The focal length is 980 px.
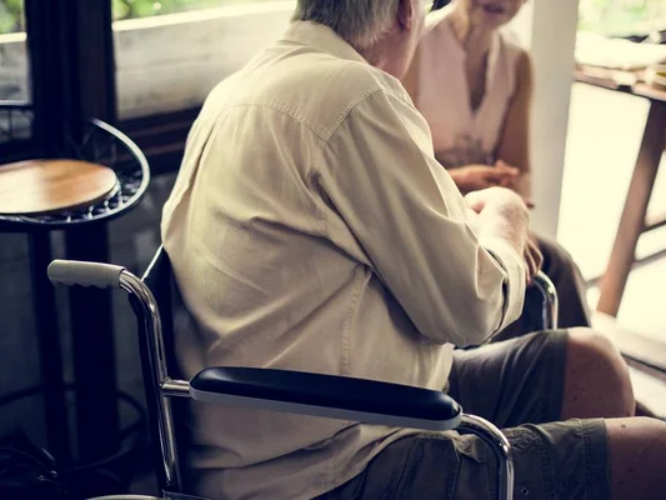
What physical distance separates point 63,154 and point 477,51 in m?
0.99

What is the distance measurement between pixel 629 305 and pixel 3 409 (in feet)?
6.35

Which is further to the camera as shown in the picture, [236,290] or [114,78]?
[114,78]

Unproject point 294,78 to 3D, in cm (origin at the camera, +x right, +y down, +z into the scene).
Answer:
(-5, -23, 128)

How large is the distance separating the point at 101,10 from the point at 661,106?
1593 millimetres

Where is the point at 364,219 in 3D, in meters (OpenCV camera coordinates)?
(0.04, -0.04, 1.25)

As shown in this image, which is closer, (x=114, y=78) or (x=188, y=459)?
(x=188, y=459)

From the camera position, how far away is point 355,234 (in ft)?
4.12

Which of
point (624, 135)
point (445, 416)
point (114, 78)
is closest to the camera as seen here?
point (445, 416)

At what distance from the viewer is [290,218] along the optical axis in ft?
4.07

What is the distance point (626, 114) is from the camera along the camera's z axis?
423 cm

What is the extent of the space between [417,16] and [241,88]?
0.30 meters

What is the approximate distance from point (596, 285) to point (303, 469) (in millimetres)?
2207

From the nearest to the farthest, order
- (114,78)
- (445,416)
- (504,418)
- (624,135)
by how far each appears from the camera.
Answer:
(445,416)
(504,418)
(114,78)
(624,135)

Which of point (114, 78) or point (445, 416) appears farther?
point (114, 78)

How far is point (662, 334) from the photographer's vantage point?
2967 millimetres

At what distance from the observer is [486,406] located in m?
1.63

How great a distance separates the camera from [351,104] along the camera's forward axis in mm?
1241

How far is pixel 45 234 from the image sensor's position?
200 cm

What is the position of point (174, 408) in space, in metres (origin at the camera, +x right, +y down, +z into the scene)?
(-0.22, 0.21, 1.32)

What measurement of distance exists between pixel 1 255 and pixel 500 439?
4.67 ft

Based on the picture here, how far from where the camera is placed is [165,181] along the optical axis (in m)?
2.43

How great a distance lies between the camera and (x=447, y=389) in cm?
162
